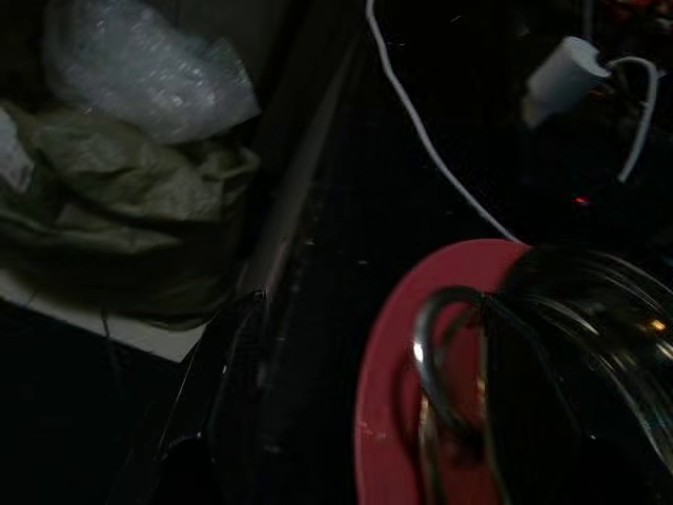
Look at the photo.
What depth does the camera see the plate at (385, 400) at? Give it in cm. Reply in plain English.

About 15.1 cm from the camera.

What depth does the camera see the spot at (361, 460) at? Give it in cm. Reply in plain English.

About 13.6 cm from the camera.

What depth does the camera see the spot at (122, 184) at? Give it in cm. Reply in plain English.

About 66.3 cm from the camera.

What depth does the camera see the spot at (645, 468) at? Give it in cm. Reply in plain English.

About 6.1 cm from the camera.

What depth does the camera see the spot at (570, 68) at? Give it in cm. Reply in plain English.

About 25.4 cm from the camera.

What depth does the camera see the spot at (371, 66) at? Give it in cm. Reply in plain English.

About 28.8 cm from the camera.

